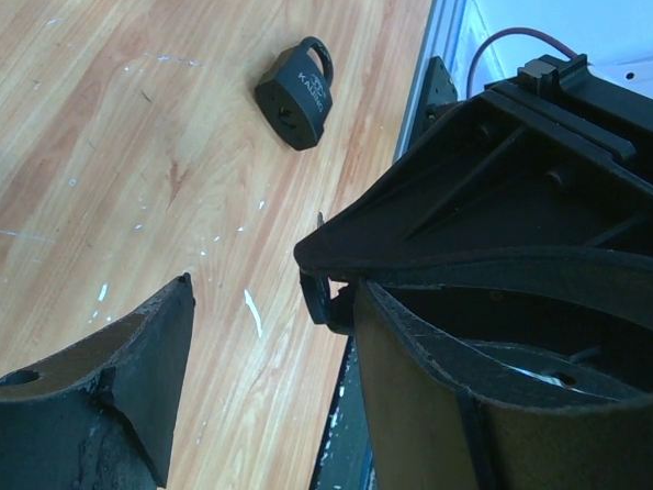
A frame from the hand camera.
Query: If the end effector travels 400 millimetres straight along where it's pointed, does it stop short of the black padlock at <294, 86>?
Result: Nope
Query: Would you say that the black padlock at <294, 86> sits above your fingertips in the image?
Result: Yep
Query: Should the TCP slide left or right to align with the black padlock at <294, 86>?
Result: Right
